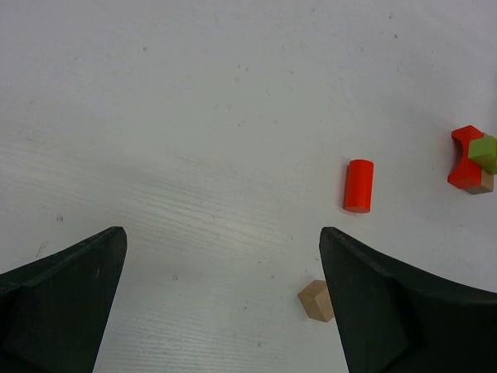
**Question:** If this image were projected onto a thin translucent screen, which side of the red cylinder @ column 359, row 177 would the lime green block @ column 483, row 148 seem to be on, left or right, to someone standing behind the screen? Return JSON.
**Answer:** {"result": "left"}

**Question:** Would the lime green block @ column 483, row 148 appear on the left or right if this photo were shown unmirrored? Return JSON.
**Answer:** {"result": "right"}

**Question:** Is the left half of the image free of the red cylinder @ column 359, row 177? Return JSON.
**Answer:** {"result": "yes"}

